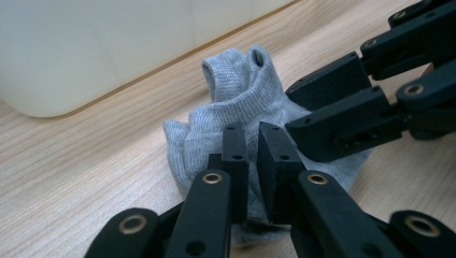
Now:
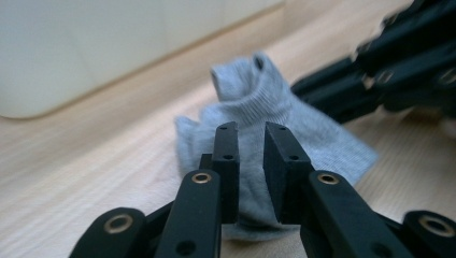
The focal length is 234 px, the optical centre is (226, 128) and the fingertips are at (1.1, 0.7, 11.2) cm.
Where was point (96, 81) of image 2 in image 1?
[120, 78]
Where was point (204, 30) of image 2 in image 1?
[233, 21]
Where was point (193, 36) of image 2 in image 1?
[221, 27]
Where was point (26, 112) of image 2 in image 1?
[51, 111]
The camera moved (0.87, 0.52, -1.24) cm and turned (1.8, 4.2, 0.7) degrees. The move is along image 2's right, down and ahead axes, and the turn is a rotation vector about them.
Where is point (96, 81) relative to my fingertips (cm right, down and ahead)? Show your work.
Same point in image 1: (120, 78)
Lens distortion: small
Without the rotation = (120, 78) rotated by (-1.8, -4.2, -0.7) degrees = (99, 85)
Shift in y = 85 - 81 = 4 px, too small to triangulate
Estimated depth: about 15.1 cm
Right of the camera = (x - centre x) * depth / focal length = (96 - 226) * 15.1 / 234 = -8.4 cm
Down from the camera = (y - centre y) * depth / focal length = (81 - 128) * 15.1 / 234 = -3.0 cm
From the fingertips = (right, down, depth) - fingertips = (-8.4, -3.0, 15.1) - (1.1, 0.7, 11.2) = (-9.5, -3.7, 3.9) cm
Would closing now pinch that exact spot? no
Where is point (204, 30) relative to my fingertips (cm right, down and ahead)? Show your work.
Same point in image 1: (233, 21)
Lens distortion: small, but the parallax is too slight for a reliable depth
Estimated depth: about 19.2 cm
Right of the camera = (x - centre x) * depth / focal length = (204 - 226) * 19.2 / 234 = -1.8 cm
Down from the camera = (y - centre y) * depth / focal length = (30 - 128) * 19.2 / 234 = -8.0 cm
From the fingertips = (right, down, depth) - fingertips = (-1.8, -8.0, 19.2) - (1.1, 0.7, 11.2) = (-2.9, -8.7, 8.0) cm
Would closing now pinch that exact spot? no
